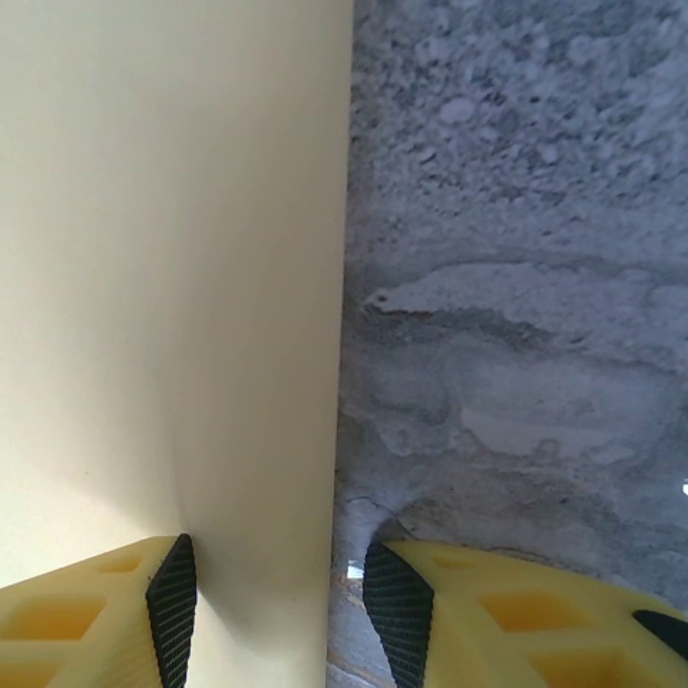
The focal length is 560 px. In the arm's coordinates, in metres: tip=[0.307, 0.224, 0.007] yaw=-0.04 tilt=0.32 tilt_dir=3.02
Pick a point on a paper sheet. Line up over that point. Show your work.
Paper sheet: at (83, 197)
Spot straight below the gripper: (291, 555)
Error right in the image: about -0.028 m
Error up in the image: about 0.058 m
Image right, in the arm's axes = (cos(yaw), sin(yaw)) = (cos(-0.04), sin(-0.04)) = (0.999, -0.040)
Image up, in the arm's axes = (-sin(yaw), cos(yaw)) = (0.040, 0.999)
Move = error right * image right + error up * image up = -0.028 * (0.999, -0.040) + 0.058 * (0.040, 0.999) = (-0.026, 0.059) m
Target = tip + move = (0.307, 0.224) + (-0.026, 0.059) = (0.281, 0.283) m
Distance to move = sqrt((-0.026)^2 + 0.059^2) = 0.064 m
Lined up already (within 0.02 m)? 0.064 >= 0.02, so no
